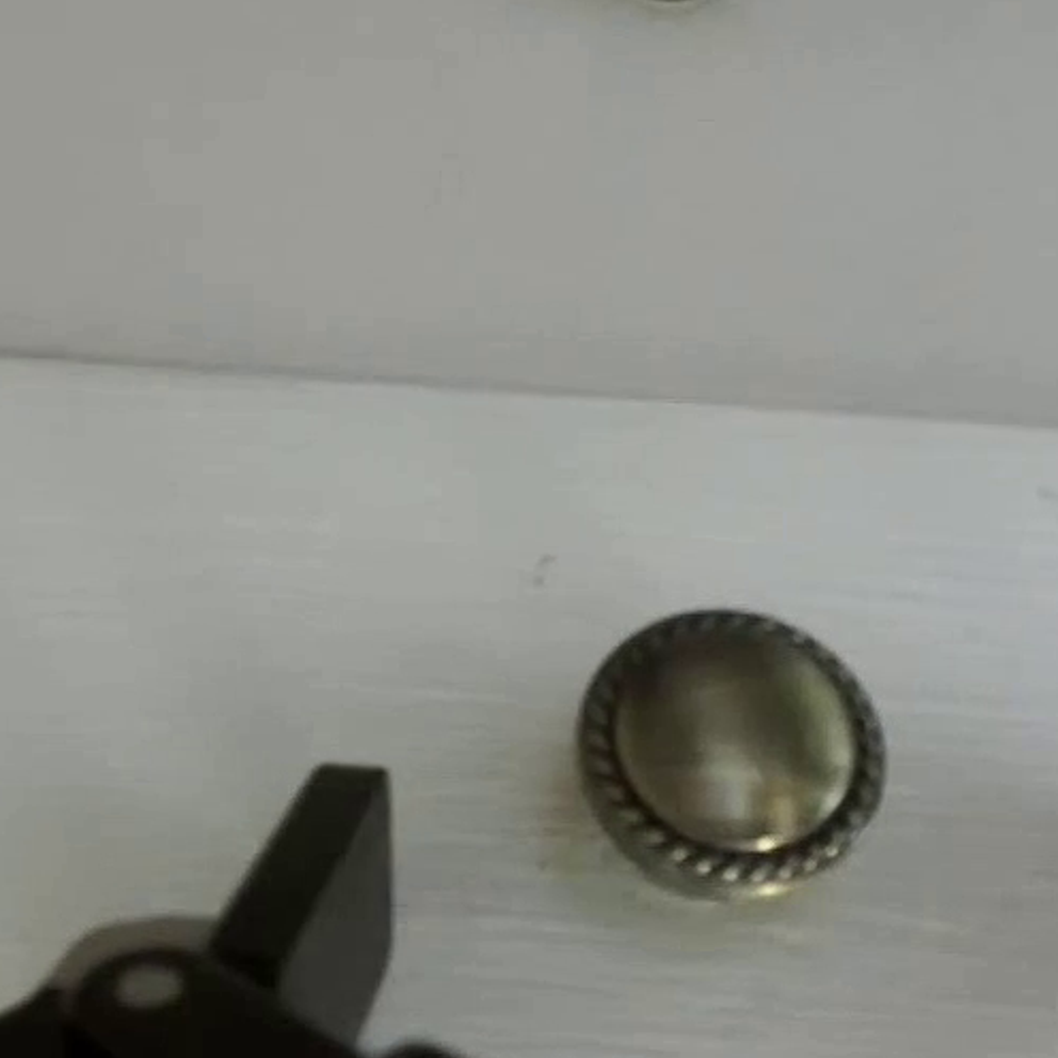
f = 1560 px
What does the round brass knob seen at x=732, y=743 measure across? 3 centimeters, roughly.
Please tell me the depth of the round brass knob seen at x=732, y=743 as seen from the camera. Approximately 17 centimeters.
